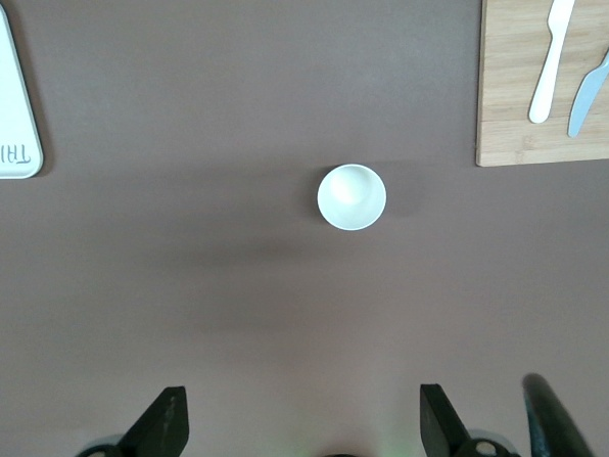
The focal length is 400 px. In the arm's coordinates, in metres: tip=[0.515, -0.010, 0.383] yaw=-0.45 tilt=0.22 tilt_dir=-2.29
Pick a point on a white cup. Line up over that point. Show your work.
White cup: pixel (350, 191)
Going straight down, the gripper lands at: (332, 208)
Offset right in the picture ≈ 0.022 m
Offset up in the picture ≈ 0.014 m
Picture right, in the arm's axes = (cos(yaw), sin(yaw)) = (cos(-0.45), sin(-0.45)) = (0.900, -0.435)
Picture up, in the arm's axes = (-sin(yaw), cos(yaw)) = (0.435, 0.900)
Move = offset right · picture right + offset up · picture up = 0.022 · (0.900, -0.435) + 0.014 · (0.435, 0.900) = (0.026, 0.003) m
Goal = tip + move = (0.515, -0.010) + (0.026, 0.003) = (0.541, -0.007) m
Length of the move = √(0.026² + 0.003²) = 0.026 m
Lined up before moving (within 0.02 m)? 0.026 ≥ 0.02, so no
